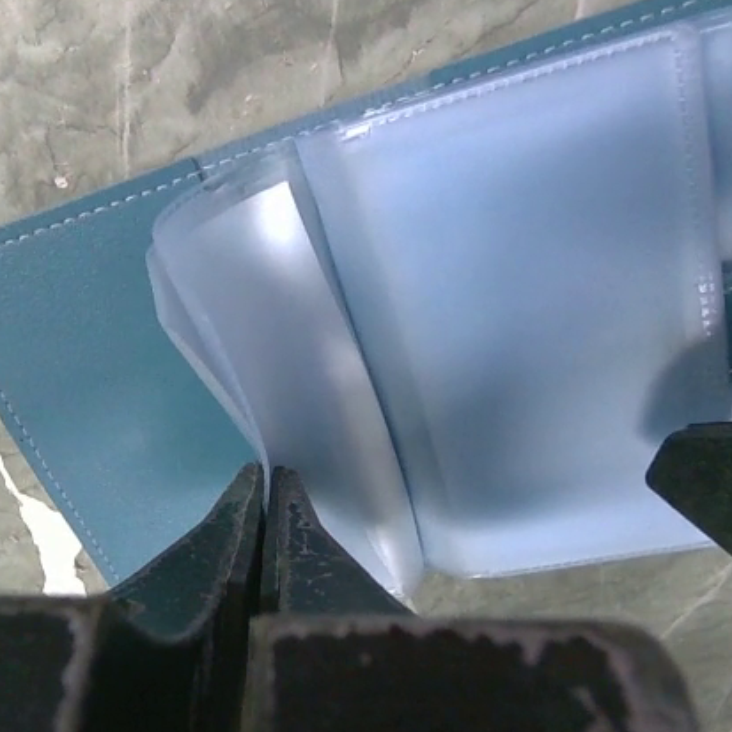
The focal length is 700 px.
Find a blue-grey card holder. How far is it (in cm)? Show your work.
Location: (87, 314)
Edge pixels: (354, 101), (514, 571)
Size in the image = sqrt((514 - 354)^2 + (571 - 101)^2) = 496 px
Physical size: about 10.3 cm
Depth = focal length * physical size / size in the image = 700 * 10.3 / 496 = 14.5 cm
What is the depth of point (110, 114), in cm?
12.5
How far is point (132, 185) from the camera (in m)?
0.129
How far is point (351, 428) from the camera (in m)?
0.142
